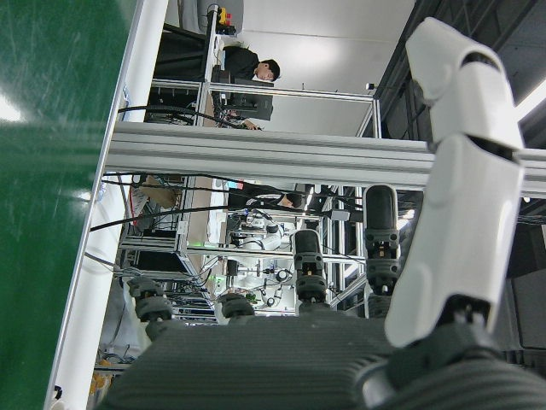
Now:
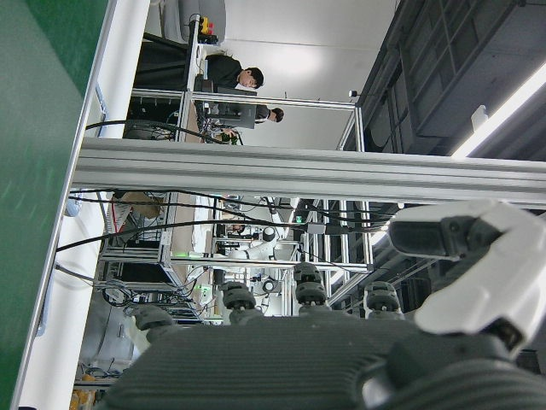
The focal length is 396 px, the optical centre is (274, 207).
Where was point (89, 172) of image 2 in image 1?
[116, 155]
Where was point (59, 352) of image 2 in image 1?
[81, 334]
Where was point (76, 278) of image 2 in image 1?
[98, 262]
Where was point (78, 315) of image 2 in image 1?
[99, 299]
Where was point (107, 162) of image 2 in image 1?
[135, 146]
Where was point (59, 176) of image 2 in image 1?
[95, 154]
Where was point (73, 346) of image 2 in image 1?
[94, 329]
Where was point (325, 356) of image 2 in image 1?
on the gripper
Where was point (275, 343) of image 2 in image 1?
moved
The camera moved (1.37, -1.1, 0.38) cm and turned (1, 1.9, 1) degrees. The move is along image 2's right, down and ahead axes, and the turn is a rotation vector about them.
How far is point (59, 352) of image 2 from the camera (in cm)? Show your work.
Same point in image 1: (81, 334)
Lens distortion: small
With the camera's turn undone = (81, 334) rotated by (-1, -1.9, -1) degrees = (66, 347)
Shift in x = 66 - 59 = 7 px, too small to triangulate
Depth by eye ~ 90.7 cm
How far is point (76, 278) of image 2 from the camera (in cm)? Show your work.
Same point in image 1: (98, 262)
Lens distortion: small
With the camera's turn undone = (98, 262) rotated by (-1, -1.9, -1) degrees = (83, 273)
Shift in x = 83 - 76 = 7 px, too small to triangulate
Depth by eye ~ 101.4 cm
